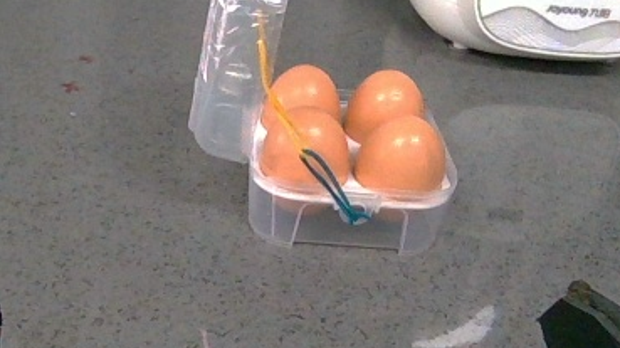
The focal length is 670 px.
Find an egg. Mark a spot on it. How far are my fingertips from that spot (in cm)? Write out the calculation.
Where the fingertips would meet: at (271, 306), depth ≈ 10.2 cm
Egg: at (387, 96), depth ≈ 34.6 cm
Ahead = object depth − fingertip depth = 34.6 − 10.2 = 24.4 cm
Right of the fingertips ≈ 8.1 cm
Down from the fingertips ≈ -5.7 cm
Straight-line distance = √(ahead² + right² + down²) = √(24.4² + 8.1² + (-5.7)²) = 26.3 cm
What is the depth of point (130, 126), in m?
0.420
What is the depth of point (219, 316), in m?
0.285
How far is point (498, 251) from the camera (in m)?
0.333
